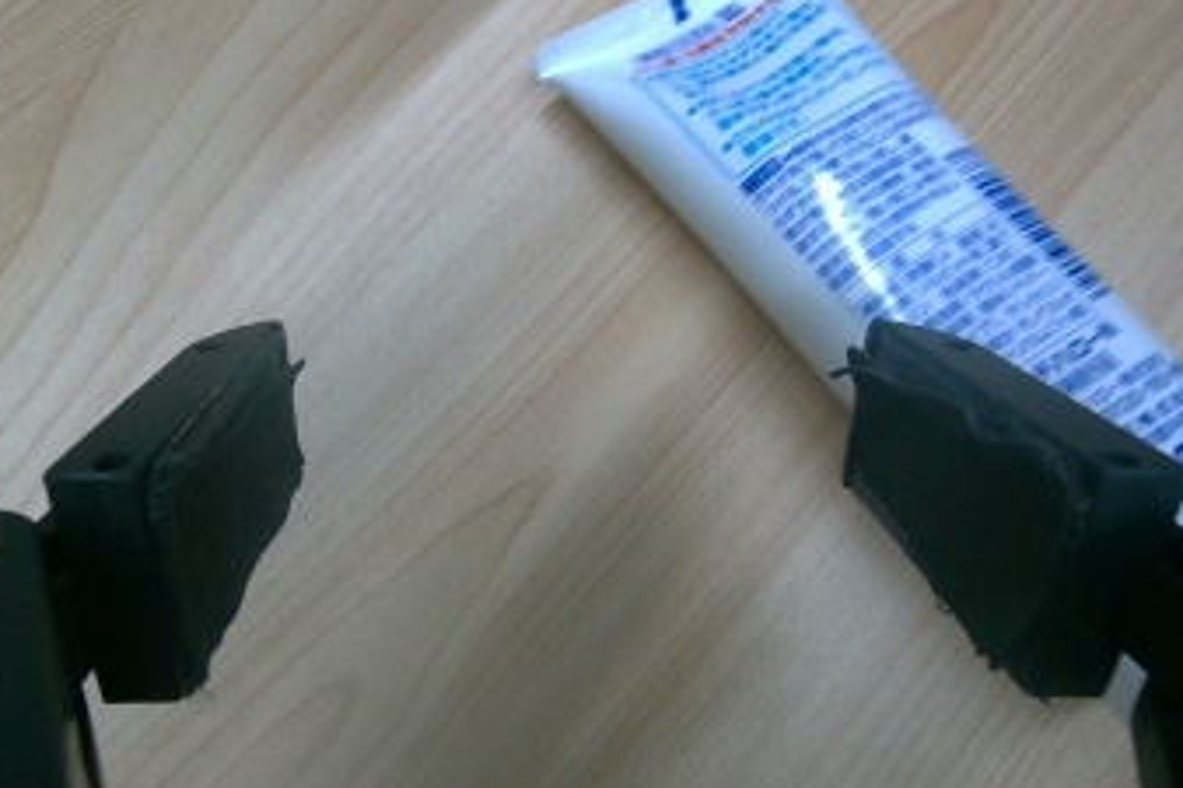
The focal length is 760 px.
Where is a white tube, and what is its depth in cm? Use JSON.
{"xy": [729, 78], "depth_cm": 13.9}
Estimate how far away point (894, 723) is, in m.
0.130
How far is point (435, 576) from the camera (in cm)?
13.7
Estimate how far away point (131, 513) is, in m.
0.067
